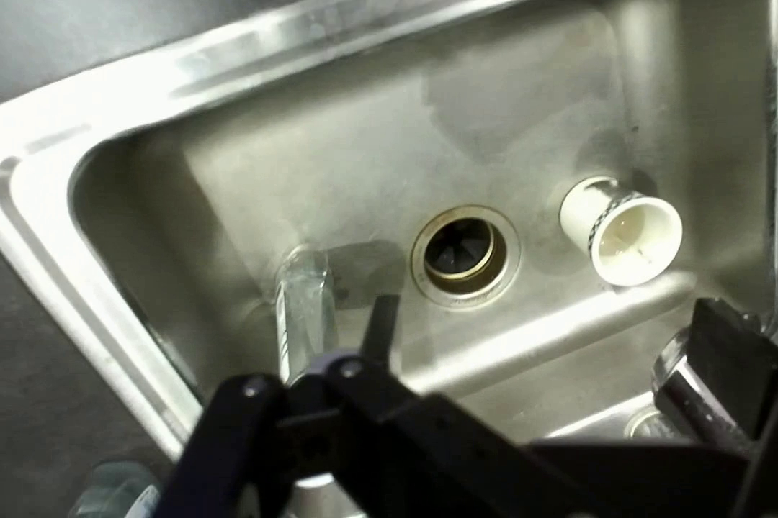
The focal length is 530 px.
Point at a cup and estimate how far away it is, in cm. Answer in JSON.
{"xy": [626, 230], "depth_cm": 49.1}
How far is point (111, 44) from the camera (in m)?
0.288
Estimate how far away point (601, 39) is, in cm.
47.4
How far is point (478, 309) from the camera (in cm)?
56.4
